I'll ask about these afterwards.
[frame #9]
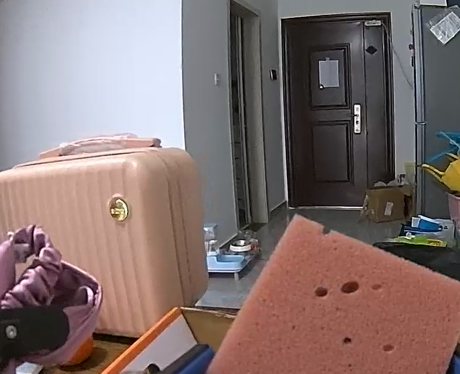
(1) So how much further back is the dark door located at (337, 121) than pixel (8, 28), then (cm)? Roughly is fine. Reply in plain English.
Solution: Just about 131 centimeters.
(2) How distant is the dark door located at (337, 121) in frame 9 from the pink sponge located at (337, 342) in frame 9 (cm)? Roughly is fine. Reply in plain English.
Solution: The distance is about 465 centimeters.
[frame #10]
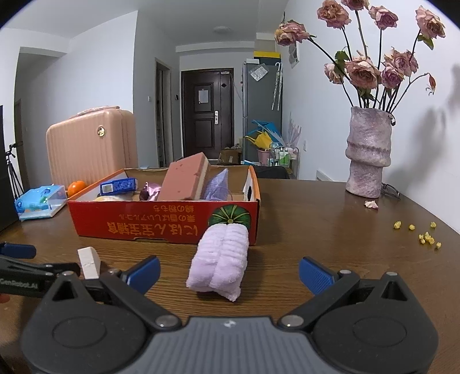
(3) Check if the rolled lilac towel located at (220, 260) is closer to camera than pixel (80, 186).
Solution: yes
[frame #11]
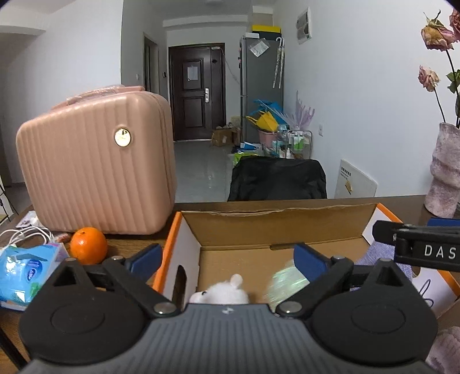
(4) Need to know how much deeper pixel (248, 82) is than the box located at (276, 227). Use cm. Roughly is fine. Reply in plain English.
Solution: About 218 centimeters further away.
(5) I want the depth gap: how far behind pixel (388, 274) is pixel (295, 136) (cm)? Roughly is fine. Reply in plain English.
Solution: That's about 162 centimeters.
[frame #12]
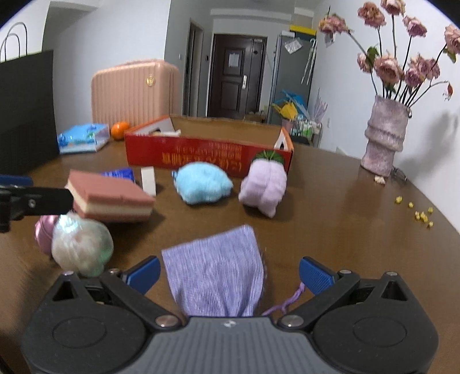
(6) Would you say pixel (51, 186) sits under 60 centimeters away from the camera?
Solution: yes
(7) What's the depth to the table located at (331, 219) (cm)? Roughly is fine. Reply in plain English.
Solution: That's 31 centimeters.
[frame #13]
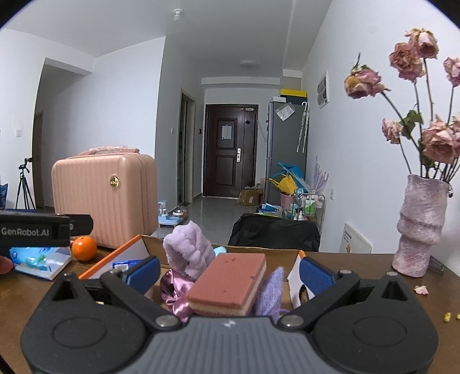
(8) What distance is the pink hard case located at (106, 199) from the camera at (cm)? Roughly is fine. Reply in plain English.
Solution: It's about 43 centimeters away.
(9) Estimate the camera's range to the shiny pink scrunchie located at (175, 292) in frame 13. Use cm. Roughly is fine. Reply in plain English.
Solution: Approximately 29 centimeters.
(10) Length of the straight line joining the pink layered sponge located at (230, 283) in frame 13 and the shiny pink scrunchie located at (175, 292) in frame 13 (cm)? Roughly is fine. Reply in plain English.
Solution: The distance is about 11 centimeters.
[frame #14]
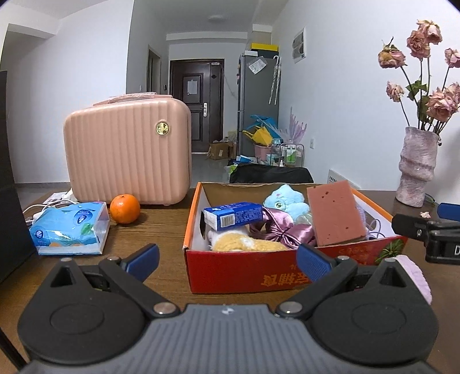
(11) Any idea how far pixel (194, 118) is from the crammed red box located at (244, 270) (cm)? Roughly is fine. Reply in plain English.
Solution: Somewhere around 457 centimeters.
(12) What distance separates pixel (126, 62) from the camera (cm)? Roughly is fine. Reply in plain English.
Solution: The camera is 207 centimeters from pixel (126, 62).
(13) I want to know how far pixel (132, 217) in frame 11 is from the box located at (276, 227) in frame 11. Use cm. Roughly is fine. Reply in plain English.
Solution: Looks like 22 centimeters.
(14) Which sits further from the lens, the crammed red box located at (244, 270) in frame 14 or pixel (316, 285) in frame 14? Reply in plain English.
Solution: I think the crammed red box located at (244, 270) in frame 14.
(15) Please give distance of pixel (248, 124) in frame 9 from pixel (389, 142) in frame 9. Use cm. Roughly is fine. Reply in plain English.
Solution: It's about 154 centimeters.
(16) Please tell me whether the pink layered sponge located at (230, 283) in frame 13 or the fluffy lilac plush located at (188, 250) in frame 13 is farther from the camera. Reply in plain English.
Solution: The fluffy lilac plush, I'd say.
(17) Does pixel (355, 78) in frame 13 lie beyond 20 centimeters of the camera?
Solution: yes
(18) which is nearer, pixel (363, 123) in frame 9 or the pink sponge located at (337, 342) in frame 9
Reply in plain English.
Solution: The nearer one is the pink sponge located at (337, 342) in frame 9.
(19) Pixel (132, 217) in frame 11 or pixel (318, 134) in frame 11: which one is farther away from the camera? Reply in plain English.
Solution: Pixel (318, 134) in frame 11, it's more distant.
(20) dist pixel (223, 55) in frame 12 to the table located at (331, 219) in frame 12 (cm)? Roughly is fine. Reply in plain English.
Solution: About 483 centimeters.
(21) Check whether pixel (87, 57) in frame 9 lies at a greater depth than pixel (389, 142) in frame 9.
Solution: no
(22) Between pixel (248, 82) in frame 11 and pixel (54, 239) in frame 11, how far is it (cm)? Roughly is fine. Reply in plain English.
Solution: Just about 271 centimeters.
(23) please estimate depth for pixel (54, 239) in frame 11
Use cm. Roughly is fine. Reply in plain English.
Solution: It's 30 centimeters away.
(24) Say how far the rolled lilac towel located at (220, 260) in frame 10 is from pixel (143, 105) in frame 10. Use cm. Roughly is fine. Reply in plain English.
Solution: Roughly 315 centimeters in a straight line.
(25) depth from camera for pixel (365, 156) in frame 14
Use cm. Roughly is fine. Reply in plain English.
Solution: Estimated at 105 centimeters.
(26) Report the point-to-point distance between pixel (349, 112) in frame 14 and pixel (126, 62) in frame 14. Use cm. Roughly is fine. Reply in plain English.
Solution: 242 centimeters
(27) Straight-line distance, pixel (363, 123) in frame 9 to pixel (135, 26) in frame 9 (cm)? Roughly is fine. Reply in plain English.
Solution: They're about 266 centimeters apart.
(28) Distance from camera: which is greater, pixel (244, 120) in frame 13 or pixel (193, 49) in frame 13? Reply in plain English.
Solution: Pixel (244, 120) in frame 13 is further.
